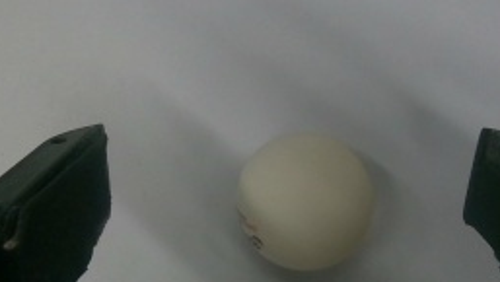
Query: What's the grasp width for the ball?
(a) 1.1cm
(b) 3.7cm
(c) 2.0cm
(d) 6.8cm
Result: (b) 3.7cm
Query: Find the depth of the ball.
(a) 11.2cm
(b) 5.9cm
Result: (a) 11.2cm
